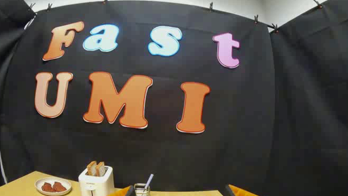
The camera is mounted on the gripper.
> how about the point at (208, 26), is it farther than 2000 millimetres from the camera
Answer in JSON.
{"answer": false}
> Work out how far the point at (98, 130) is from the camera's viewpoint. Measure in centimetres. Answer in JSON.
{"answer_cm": 84.0}
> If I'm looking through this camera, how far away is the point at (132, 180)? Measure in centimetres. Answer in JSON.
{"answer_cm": 79.6}
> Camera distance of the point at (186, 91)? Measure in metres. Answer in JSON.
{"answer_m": 0.902}
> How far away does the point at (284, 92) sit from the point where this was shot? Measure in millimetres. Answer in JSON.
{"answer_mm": 900}
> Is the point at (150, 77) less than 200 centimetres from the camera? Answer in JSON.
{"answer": true}
